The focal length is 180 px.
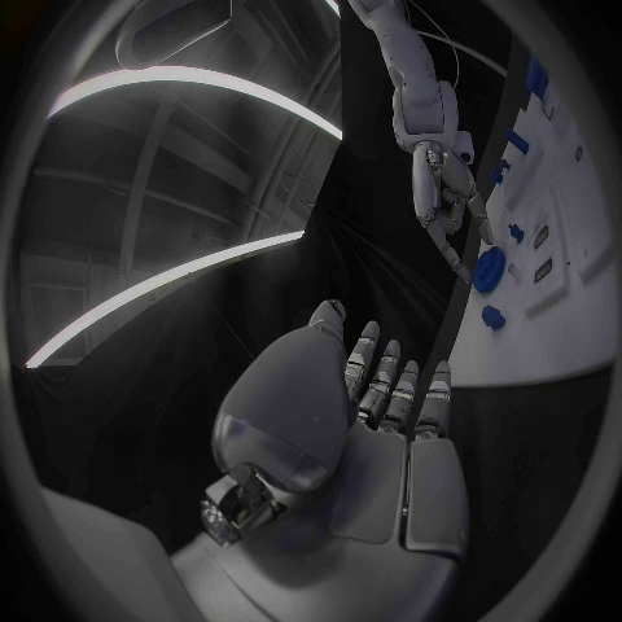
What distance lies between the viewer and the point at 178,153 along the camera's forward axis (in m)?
1.27

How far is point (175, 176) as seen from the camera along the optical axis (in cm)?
141.8

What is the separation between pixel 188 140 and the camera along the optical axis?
4.165ft

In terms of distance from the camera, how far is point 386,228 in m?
1.25

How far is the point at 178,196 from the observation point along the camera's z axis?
1580 mm

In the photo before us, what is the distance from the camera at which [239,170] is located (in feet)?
6.58
